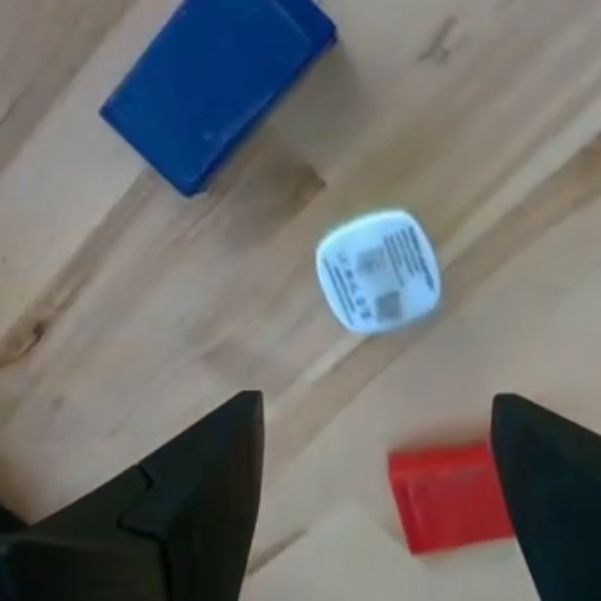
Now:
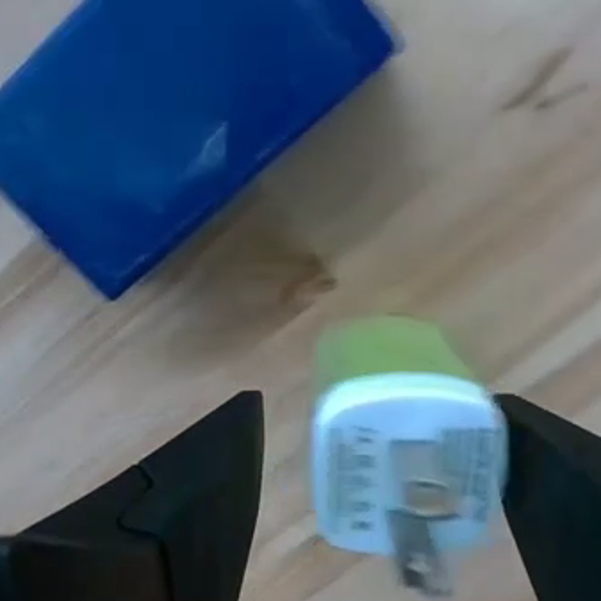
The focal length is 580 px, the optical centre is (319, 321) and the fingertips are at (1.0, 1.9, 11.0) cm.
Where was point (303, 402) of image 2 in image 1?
[311, 265]
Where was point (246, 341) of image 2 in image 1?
[274, 227]
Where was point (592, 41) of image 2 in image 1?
[469, 11]
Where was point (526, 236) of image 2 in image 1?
[445, 142]
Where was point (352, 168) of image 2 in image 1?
[327, 108]
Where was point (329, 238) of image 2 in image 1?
[318, 154]
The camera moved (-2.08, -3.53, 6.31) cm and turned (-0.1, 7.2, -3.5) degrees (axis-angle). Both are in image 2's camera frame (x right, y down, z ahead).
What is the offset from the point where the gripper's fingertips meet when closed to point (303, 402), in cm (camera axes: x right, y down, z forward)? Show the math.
Match in image 1: (311, 265)
Lens distortion: small
Without the rotation = (311, 265) rotated by (0.1, -7.2, 3.5) degrees = (241, 261)
Disparity in y = 261 − 402 = -141 px
Pixels from centre = 261 − 321 = -60 px
Depth = (focal length × move down − pixels from centre × move ahead) ÷ disparity = (580 × (-3.53) − (-60) × 6.31) ÷ (-141) = (-2047.4 − (-378.6)) ÷ (-141) = -1668.8 ÷ (-141) = 11.8 cm
Right of the camera = (x − centre x) × depth ÷ focal length = (303 − 319) × 11.8 ÷ 580 = -0.3 cm
Down from the camera = (y − centre y) × depth ÷ focal length = (402 − 321) × 11.8 ÷ 580 = 1.6 cm
From the fingertips = (right, down, depth) − fingertips = (-0.3, 1.6, 11.8) − (1.0, 1.9, 11.0) = (-1.3, -0.3, 0.8) cm
Is that point where the fingertips would close? maybe
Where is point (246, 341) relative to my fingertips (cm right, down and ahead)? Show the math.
Match in image 1: (274, 227)
Lens distortion: small
Without the rotation = (274, 227) rotated by (0.1, -7.2, 3.5) degrees = (206, 219)
Disparity in y = 219 − 341 = -122 px
Pixels from centre = 219 − 321 = -102 px
Depth = (focal length × move down − pixels from centre × move ahead) ÷ disparity = (580 × (-3.53) − (-102) × 6.31) ÷ (-122) = (-2047.4 − (-643.62)) ÷ (-122) = -1403.78 ÷ (-122) = 11.5 cm
Right of the camera = (x − centre x) × depth ÷ focal length = (246 − 319) × 11.5 ÷ 580 = -1.4 cm
Down from the camera = (y − centre y) × depth ÷ focal length = (341 − 321) × 11.5 ÷ 580 = 0.4 cm
From the fingertips = (right, down, depth) − fingertips = (-1.4, 0.4, 11.5) − (1.0, 1.9, 11.0) = (-2.4, -1.5, 0.5) cm
Is that point where the fingertips would close? maybe
